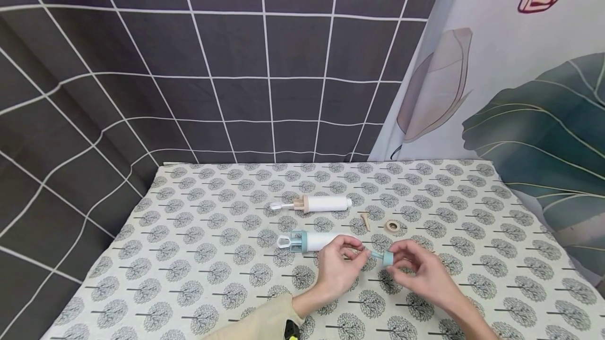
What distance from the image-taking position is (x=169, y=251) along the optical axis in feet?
1.65

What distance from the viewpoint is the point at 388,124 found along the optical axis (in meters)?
0.61

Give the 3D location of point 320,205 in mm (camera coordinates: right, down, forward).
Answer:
(57, 104, 584)

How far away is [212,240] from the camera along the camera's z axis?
1.711 ft

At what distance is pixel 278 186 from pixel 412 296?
1.360ft

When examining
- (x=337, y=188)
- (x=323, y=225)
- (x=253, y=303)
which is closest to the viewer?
(x=253, y=303)

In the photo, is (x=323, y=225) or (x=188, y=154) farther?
(x=188, y=154)

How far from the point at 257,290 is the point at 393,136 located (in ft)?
1.84

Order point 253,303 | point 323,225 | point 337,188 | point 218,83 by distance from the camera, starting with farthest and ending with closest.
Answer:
1. point 337,188
2. point 323,225
3. point 218,83
4. point 253,303

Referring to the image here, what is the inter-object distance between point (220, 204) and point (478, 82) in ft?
2.31

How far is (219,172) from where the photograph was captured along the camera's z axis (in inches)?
26.65

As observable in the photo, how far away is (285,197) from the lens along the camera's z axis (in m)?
0.61

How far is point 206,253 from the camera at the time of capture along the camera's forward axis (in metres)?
0.50

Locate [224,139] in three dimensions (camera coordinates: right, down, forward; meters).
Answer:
(-0.215, -0.097, 0.635)

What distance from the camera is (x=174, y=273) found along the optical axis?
0.47 meters

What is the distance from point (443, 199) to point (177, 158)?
0.78 meters

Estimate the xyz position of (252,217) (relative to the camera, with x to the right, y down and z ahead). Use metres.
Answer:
(-0.119, 0.135, 0.567)

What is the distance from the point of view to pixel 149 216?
1.852ft

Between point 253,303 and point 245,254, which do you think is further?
point 245,254

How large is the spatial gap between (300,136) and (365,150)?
209 mm

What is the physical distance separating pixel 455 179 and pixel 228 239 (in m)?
0.65

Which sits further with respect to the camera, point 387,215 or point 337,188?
point 337,188

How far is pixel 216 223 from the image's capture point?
0.55 meters
